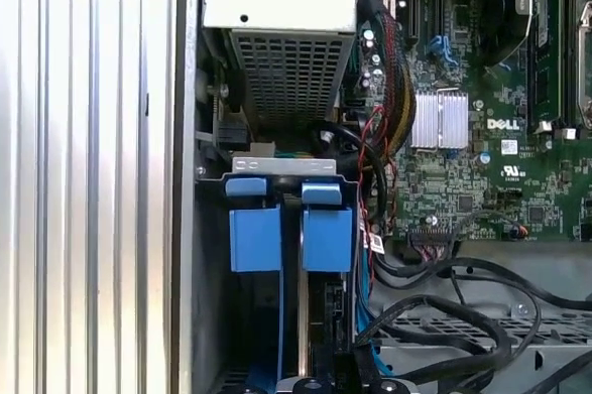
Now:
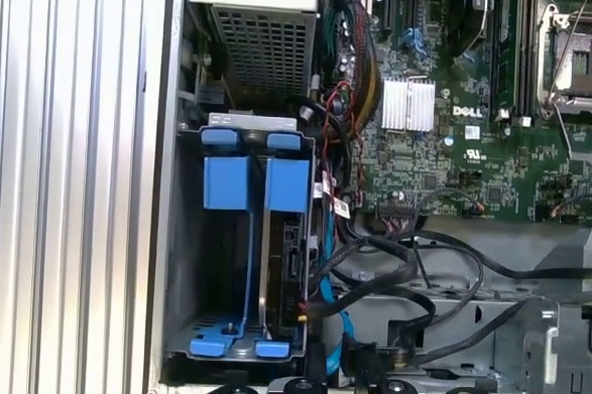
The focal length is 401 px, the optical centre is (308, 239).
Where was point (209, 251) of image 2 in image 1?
[229, 297]
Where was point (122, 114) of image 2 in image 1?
[124, 143]
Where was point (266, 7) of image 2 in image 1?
[296, 30]
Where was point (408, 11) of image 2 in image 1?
[435, 17]
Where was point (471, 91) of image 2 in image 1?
[506, 101]
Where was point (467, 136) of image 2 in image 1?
[504, 151]
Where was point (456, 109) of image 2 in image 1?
[490, 122]
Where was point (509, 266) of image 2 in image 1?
[557, 293]
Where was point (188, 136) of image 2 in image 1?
[208, 186]
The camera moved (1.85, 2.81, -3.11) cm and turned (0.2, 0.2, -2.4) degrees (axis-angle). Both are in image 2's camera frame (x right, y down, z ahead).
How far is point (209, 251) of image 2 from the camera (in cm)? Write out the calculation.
Match in image 1: (229, 297)
Lens distortion: small
With the camera's turn undone = (229, 297) rotated by (-0.2, -0.2, 2.4) degrees = (225, 295)
Parallax in y = 295 - 251 = 44 px
Pixels from centre = 295 - 239 = 56 px
Depth = (focal length × move down - pixels from centre × move ahead) / parallax = (401 × 2.81 - 56 × (-3.11)) / 44 = (1126.81 - (-174.16)) / 44 = 1300.97 / 44 = 29.6 cm
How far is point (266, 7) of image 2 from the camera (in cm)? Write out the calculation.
Match in image 1: (296, 30)
Lens distortion: small
With the camera's turn undone = (296, 30) rotated by (-0.2, -0.2, 2.4) degrees = (303, 31)
Parallax in x = 303 - 266 = 37 px
Pixels from centre = 303 - 308 = -5 px
Depth = (focal length × move right - pixels from centre × move ahead) / parallax = (401 × 1.85 - (-5) × (-3.11)) / 37 = (741.85 - 15.55) / 37 = 726.3 / 37 = 19.6 cm
